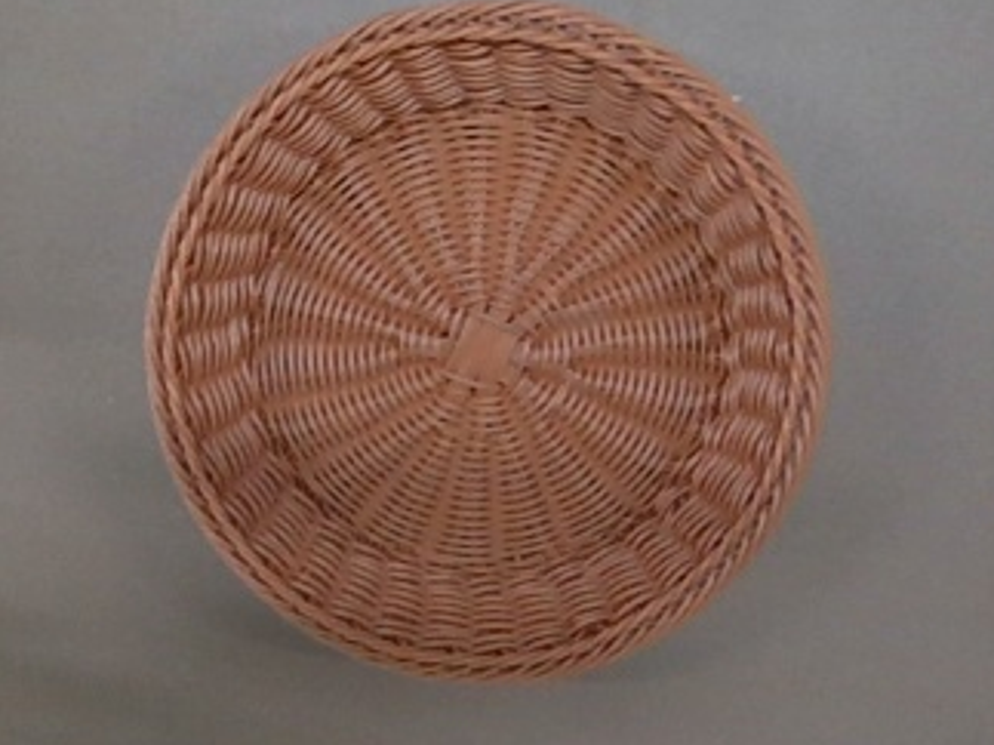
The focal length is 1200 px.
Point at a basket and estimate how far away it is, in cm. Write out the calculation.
Pixel: (487, 297)
Endpoints: (149, 365), (827, 316)
Size in the image = sqrt((827 - 149)^2 + (365 - 316)^2) = 680 px
True size ≈ 29.0 cm
Distance from the camera = focal length * true size / size in the image = 1200 * 29.0 / 680 = 51.2 cm
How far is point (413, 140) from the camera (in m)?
0.533
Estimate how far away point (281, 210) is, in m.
0.537
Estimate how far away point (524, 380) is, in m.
0.555
